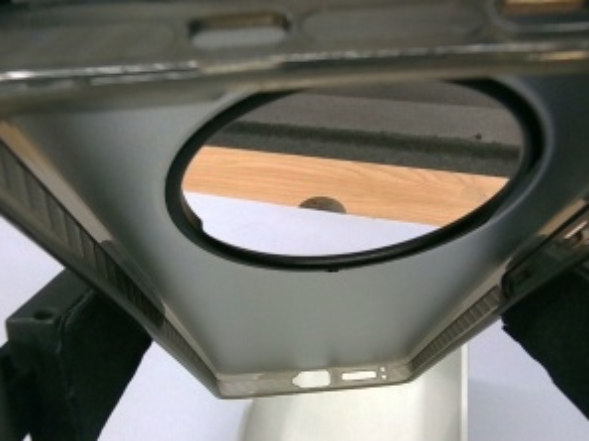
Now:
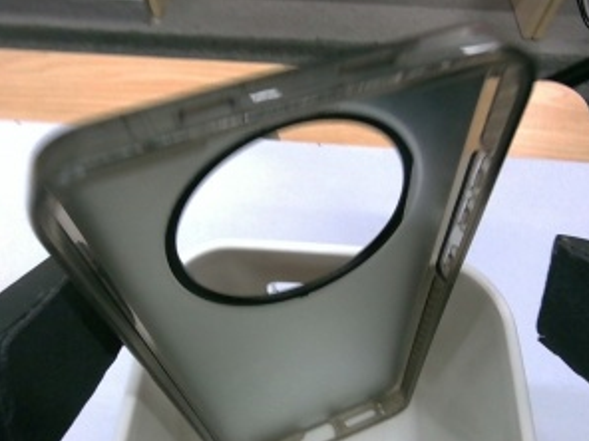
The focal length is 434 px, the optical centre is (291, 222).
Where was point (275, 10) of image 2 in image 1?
[346, 107]
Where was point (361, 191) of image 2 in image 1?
hidden
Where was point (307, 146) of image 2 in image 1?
[363, 219]
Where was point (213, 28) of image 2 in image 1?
[291, 120]
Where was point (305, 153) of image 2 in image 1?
[364, 224]
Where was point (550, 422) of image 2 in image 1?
[525, 415]
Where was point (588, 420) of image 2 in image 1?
[553, 417]
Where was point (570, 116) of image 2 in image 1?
hidden
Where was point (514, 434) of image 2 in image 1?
[463, 363]
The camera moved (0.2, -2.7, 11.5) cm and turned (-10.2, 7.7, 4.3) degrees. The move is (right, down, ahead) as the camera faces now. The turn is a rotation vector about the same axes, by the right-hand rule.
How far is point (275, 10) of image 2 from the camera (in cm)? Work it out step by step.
Same point in image 1: (346, 107)
Lens distortion: small
With the camera's turn undone = (346, 107) rotated by (10.2, -7.7, -4.3) degrees = (277, 18)
Shift in y = 18 - 10 = 8 px, too small to triangulate
Estimated depth ≈ 132.8 cm
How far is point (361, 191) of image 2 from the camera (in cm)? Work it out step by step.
Same point in image 1: hidden, so can't triangulate
Estimated depth ≈ 25.2 cm
